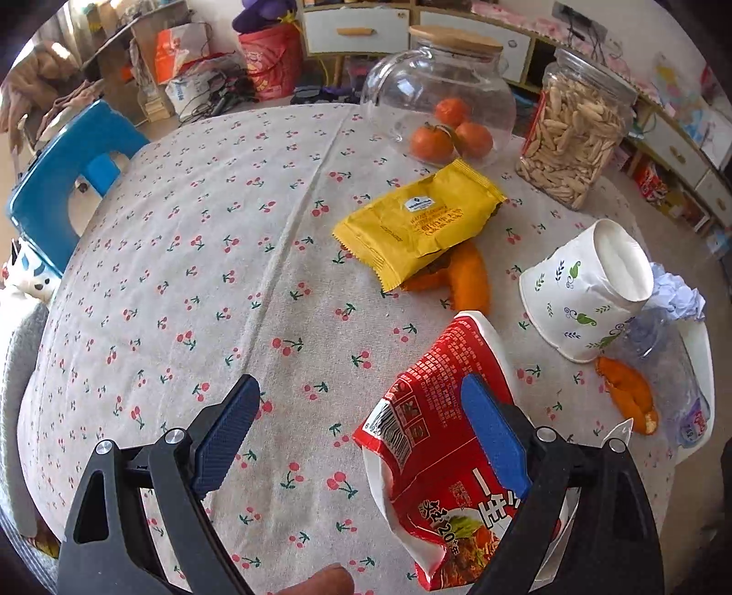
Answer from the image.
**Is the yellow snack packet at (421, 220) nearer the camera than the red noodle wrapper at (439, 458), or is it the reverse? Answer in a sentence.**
Between the yellow snack packet at (421, 220) and the red noodle wrapper at (439, 458), the one that comes first in depth is the red noodle wrapper.

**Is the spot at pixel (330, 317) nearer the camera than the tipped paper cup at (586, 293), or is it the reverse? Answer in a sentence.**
Between the spot at pixel (330, 317) and the tipped paper cup at (586, 293), the one that comes first in depth is the tipped paper cup at (586, 293).

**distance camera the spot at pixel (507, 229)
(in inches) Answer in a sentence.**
Looking through the camera, the spot at pixel (507, 229) is about 8.1 in away.

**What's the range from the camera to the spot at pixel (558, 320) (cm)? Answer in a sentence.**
Relative to the camera, the spot at pixel (558, 320) sits at a depth of 14.6 cm.

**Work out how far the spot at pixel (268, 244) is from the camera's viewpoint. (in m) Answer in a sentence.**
From where the picture was taken, the spot at pixel (268, 244) is about 0.202 m away.

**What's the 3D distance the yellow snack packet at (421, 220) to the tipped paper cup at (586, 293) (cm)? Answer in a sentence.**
A string stretched from the yellow snack packet at (421, 220) to the tipped paper cup at (586, 293) would measure 11.8 cm.

